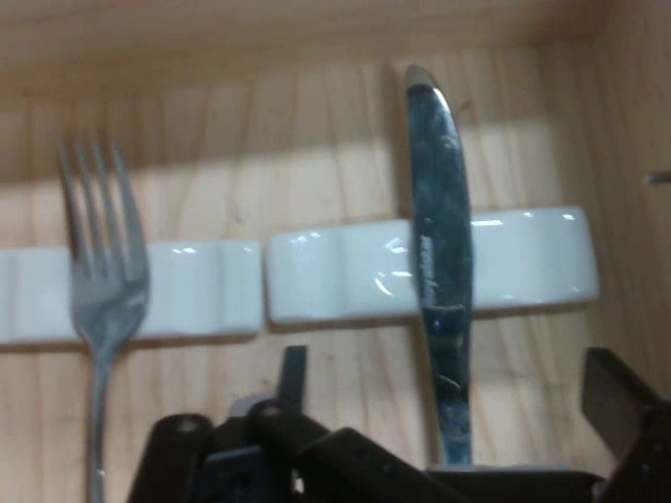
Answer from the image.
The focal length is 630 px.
Distance of the metal knife seen at (439, 263) relative to the metal fork seen at (106, 284)? Answer: Close to 4.4in.
Depth to pixel (374, 57), please. Answer: It's 9.0in away.
Quick one: depth of pixel (130, 112)? Answer: Looks like 9.2in.
Estimate the true distance between pixel (15, 82) and pixel (470, 324). Answer: That's roughly 6.8in.
